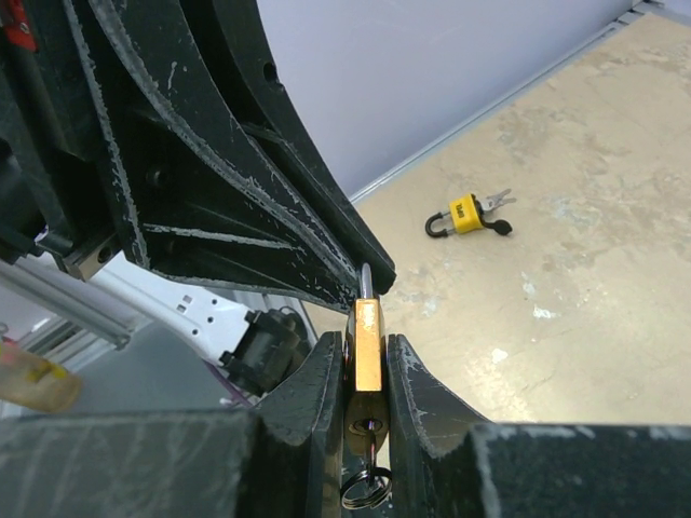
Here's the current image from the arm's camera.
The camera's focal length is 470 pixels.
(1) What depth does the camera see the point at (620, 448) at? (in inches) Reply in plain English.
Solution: Looking through the camera, the point at (620, 448) is about 1.2 in away.
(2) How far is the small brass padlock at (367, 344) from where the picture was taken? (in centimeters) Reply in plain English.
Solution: The small brass padlock at (367, 344) is at a depth of 12.4 cm.
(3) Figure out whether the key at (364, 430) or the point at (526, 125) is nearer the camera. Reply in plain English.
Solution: Of the key at (364, 430) and the point at (526, 125), the one nearer the lens is the key at (364, 430).
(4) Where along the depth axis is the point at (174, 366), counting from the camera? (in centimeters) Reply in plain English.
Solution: The depth of the point at (174, 366) is 71.3 cm.
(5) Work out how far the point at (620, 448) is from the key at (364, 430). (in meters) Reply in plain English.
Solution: The key at (364, 430) lies at a distance from the point at (620, 448) of about 0.094 m.
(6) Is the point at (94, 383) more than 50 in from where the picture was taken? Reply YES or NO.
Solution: NO
